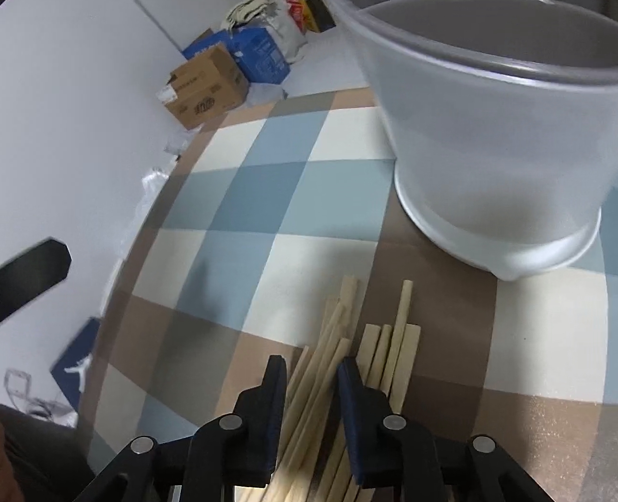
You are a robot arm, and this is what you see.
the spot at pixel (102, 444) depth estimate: 15.4 centimeters
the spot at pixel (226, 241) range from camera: 19.6 centimeters
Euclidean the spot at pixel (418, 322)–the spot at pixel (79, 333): 99.3 centimeters
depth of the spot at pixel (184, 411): 14.5 centimeters
